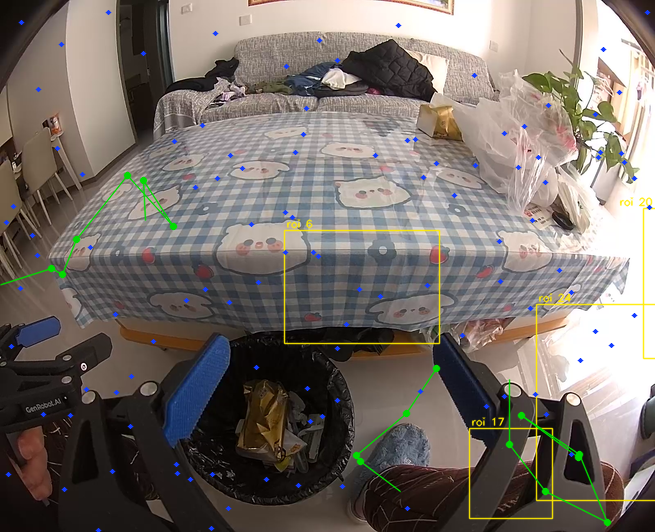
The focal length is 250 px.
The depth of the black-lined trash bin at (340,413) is 13in.
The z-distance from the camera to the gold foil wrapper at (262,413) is 16in.
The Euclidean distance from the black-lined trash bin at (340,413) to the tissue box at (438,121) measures 25in.
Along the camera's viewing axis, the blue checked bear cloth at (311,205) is 12in out.
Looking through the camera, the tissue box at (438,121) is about 19in away.
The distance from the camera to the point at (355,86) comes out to 45in.
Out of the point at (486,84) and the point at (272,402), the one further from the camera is the point at (486,84).
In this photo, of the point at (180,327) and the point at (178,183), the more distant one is the point at (180,327).
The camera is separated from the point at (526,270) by 11in.
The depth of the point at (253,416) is 16in.
